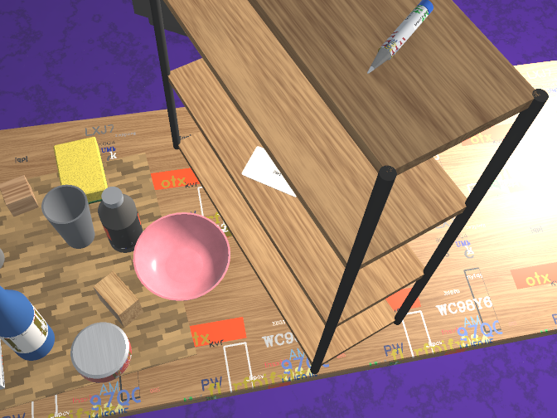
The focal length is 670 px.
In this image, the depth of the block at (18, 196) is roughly one thousand eighty-nine millimetres.
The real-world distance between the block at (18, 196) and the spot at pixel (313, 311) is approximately five hundred thirteen millimetres.
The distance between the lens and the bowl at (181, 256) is one thousand ninety-five millimetres.
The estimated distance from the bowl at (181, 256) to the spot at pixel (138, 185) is one hundred sixty millimetres.
